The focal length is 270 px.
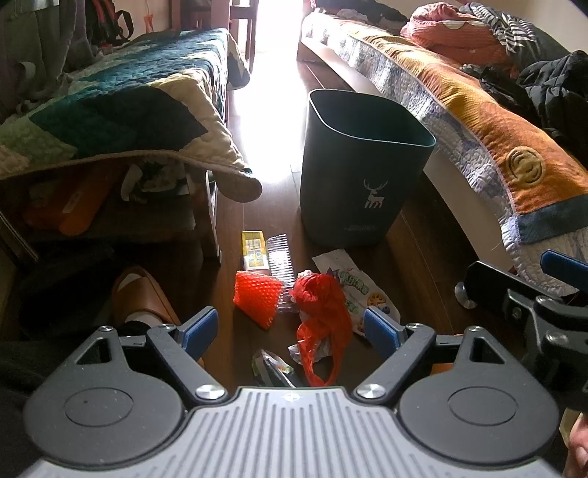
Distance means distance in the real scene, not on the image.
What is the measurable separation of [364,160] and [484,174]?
223mm

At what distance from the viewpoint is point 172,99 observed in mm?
269

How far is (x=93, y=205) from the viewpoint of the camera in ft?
1.48

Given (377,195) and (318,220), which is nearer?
(377,195)

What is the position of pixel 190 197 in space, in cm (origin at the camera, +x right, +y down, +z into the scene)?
(-16.3, -7.7, 42.1)

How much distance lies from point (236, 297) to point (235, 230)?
0.19 meters

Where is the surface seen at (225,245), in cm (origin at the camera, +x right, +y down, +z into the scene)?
(-14.4, 0.3, 59.5)

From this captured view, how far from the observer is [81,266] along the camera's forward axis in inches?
17.03

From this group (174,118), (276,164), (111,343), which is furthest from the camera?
(276,164)

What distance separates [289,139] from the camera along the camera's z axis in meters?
0.91

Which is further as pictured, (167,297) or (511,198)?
(167,297)

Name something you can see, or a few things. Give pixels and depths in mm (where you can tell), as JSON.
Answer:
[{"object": "dark wood floor", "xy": [415, 265], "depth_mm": 609}, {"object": "white printed snack wrapper", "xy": [352, 283], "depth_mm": 521}, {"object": "yellow carton", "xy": [253, 248], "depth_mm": 543}, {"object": "orange foam net", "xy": [257, 298]}, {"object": "small crumpled wrapper", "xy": [272, 367], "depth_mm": 413}, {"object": "teal patchwork quilt", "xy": [121, 107], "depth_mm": 262}]

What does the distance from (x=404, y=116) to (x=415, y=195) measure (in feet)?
1.06

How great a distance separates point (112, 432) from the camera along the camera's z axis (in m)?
0.04

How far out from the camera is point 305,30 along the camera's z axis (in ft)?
4.42

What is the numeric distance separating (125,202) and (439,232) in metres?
0.78

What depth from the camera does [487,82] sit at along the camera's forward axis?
435 mm

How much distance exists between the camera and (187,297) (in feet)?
1.67
